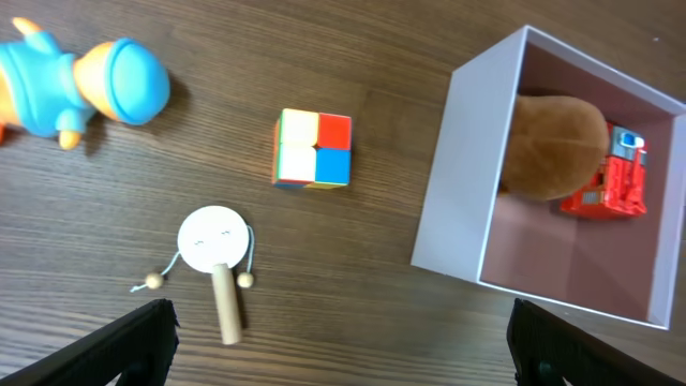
Trimming the image upward from its lower edge, which of the rattle drum at (217, 252) or the cube at (313, 148) is the last to be trimmed off? -> the cube
Suppose you tipped the photo onto its side so its top edge faced right. Which of the cube at (313, 148) or the rattle drum at (217, 252) would sit nearer the left edge? -> the rattle drum
